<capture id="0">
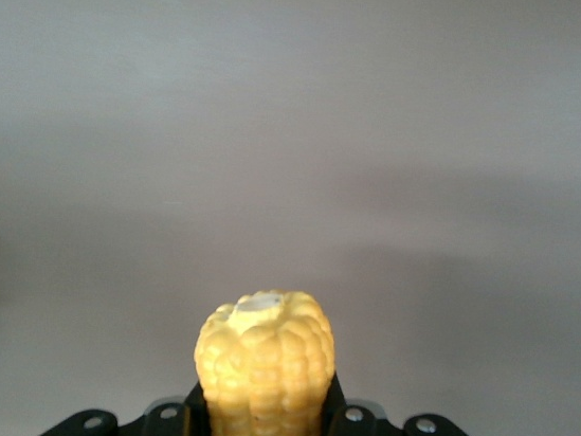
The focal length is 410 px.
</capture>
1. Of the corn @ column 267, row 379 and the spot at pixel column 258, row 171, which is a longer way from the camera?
the spot at pixel column 258, row 171
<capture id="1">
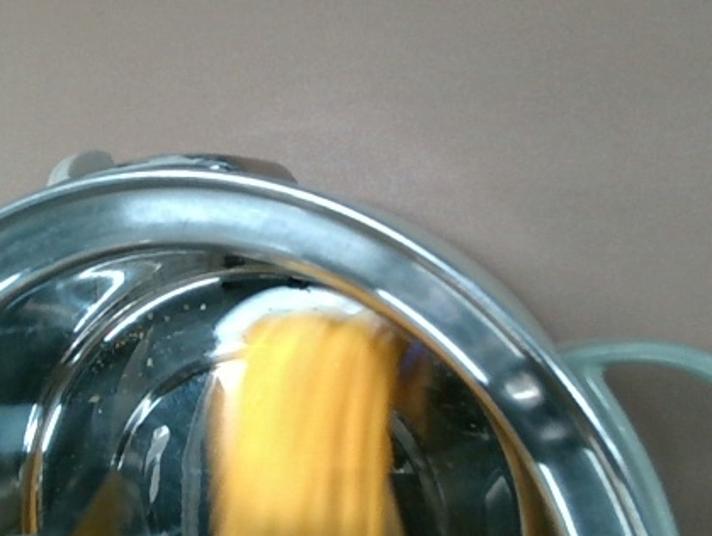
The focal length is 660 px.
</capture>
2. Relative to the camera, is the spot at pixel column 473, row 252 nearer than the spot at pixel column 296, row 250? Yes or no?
no
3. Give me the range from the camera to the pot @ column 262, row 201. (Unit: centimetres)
about 15.6 centimetres
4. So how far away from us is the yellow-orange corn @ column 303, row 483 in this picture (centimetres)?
about 16.5 centimetres
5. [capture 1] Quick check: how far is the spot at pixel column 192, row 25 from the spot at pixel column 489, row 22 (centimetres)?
about 13.3 centimetres
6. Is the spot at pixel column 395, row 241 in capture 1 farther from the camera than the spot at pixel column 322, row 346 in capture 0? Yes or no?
yes
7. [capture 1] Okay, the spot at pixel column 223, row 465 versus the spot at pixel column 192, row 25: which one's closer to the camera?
the spot at pixel column 223, row 465
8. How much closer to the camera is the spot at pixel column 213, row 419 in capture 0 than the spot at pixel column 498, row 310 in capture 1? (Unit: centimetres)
2.4 centimetres
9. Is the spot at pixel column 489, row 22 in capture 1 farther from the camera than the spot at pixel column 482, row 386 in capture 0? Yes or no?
no
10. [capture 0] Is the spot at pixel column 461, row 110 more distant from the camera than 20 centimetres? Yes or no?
yes
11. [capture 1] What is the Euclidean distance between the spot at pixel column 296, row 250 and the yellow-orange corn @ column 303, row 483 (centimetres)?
about 5.9 centimetres
